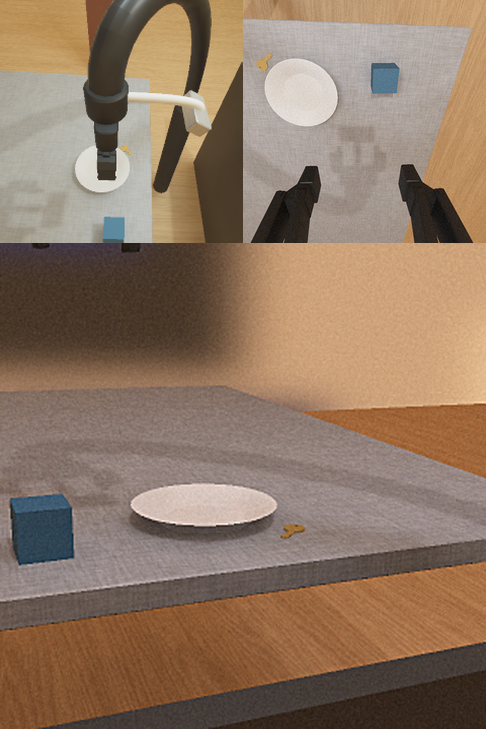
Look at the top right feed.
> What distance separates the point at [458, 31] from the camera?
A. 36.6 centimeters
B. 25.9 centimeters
A
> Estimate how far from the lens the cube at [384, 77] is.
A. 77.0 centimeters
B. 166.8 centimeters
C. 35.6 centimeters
C
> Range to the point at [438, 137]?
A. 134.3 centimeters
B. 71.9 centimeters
A
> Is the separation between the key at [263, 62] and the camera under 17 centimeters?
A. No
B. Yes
A
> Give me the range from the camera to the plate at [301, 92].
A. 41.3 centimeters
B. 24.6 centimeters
A
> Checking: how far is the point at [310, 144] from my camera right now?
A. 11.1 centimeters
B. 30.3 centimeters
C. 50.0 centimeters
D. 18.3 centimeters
C
